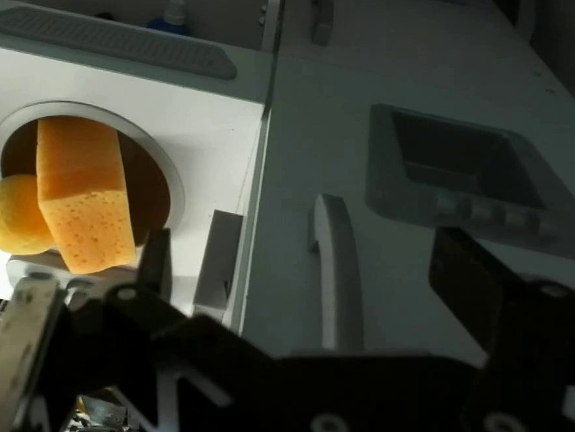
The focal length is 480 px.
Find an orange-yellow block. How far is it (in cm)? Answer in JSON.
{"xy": [82, 194], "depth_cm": 32.4}
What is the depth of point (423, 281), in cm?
22.4
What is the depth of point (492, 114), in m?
0.367
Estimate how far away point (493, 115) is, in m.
0.365
